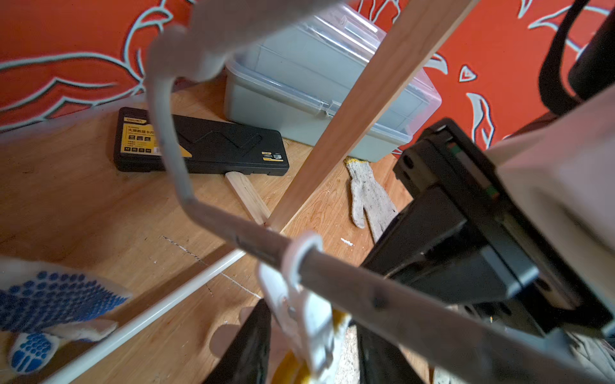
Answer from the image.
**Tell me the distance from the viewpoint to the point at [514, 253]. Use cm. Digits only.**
10.2

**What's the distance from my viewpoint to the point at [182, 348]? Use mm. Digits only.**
230

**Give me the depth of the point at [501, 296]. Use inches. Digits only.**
3.9

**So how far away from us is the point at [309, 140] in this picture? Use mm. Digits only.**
465

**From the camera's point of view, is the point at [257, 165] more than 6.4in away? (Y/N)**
Y

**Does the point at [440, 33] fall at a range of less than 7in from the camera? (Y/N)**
Y

